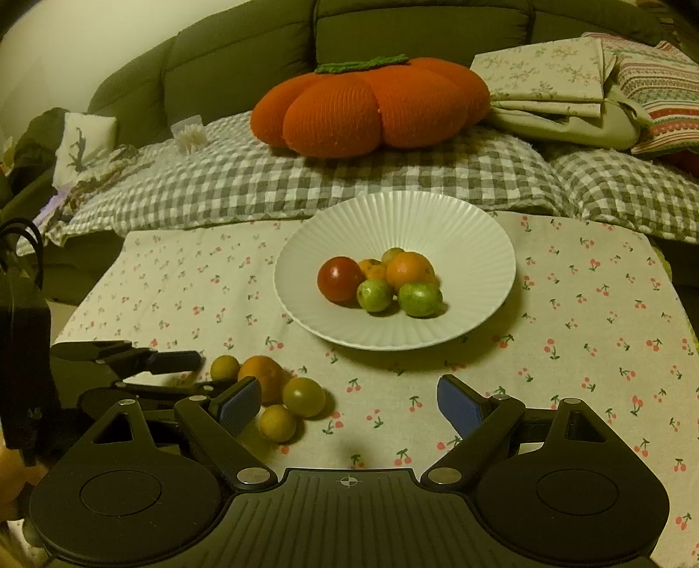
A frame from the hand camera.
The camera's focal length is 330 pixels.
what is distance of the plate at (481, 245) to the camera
In this image, the depth of the plate at (481, 245) is roughly 28.2 centimeters.
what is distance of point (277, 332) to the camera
In this image, the depth of point (277, 332) is roughly 29.0 centimeters.
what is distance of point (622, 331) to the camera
In this image, the depth of point (622, 331) is roughly 21.5 centimeters.
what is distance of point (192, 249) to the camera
In this image, the depth of point (192, 249) is roughly 42.5 centimeters.
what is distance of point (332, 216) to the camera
In this image, the depth of point (332, 216) is roughly 34.7 centimeters.
